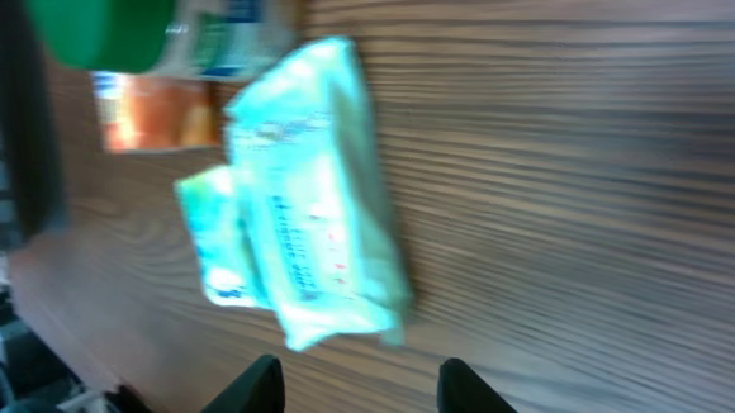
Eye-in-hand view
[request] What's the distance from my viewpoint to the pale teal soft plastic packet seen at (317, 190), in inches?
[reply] 6.6 in.
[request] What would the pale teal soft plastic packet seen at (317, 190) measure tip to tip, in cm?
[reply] 12.0 cm.
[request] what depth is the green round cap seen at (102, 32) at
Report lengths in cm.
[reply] 12.8 cm.
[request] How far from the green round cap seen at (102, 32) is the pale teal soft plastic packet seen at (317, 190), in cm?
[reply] 8.8 cm.
